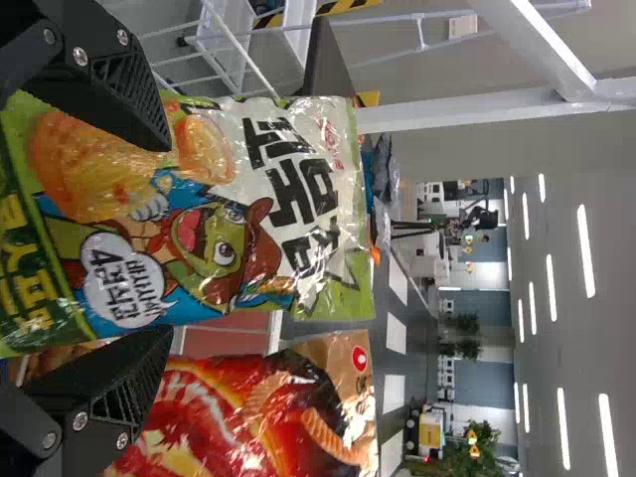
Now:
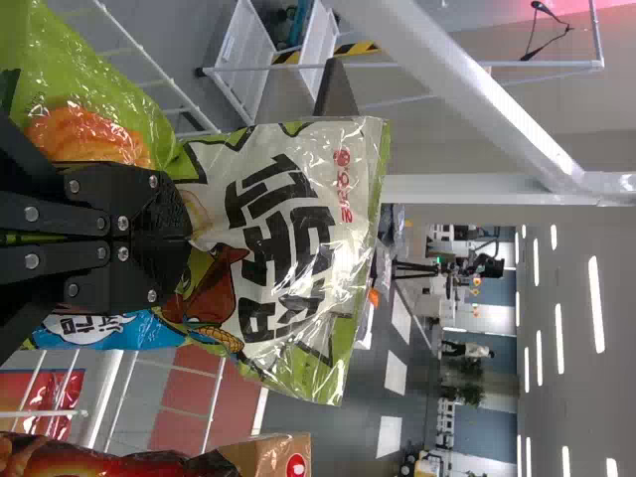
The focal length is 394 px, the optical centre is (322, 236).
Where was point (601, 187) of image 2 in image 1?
[613, 93]
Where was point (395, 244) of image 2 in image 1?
[392, 203]
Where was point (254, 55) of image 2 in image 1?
[235, 20]
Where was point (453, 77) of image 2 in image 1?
out of view
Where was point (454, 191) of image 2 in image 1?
[476, 111]
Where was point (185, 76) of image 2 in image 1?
[167, 46]
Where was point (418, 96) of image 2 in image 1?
[406, 52]
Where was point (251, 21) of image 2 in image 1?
out of view
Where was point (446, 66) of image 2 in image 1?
out of view
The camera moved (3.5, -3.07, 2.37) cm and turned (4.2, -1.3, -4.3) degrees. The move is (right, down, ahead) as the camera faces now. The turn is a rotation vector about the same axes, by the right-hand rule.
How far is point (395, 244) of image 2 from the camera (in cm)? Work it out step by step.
Same point in image 1: (392, 203)
Lens distortion: small
With the camera's turn undone = (392, 203) rotated by (-4.2, 1.3, 4.3) degrees = (402, 238)
Disparity in x = 402 - 395 = 7 px, too small to triangulate
Depth ≈ 160.2 cm
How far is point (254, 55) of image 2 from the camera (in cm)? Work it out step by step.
Same point in image 1: (235, 20)
Lens distortion: small
With the camera's turn undone = (235, 20) rotated by (-4.2, 1.3, 4.3) degrees = (262, 52)
Disparity in x = 262 - 254 = 8 px, too small to triangulate
Depth ≈ 209.9 cm
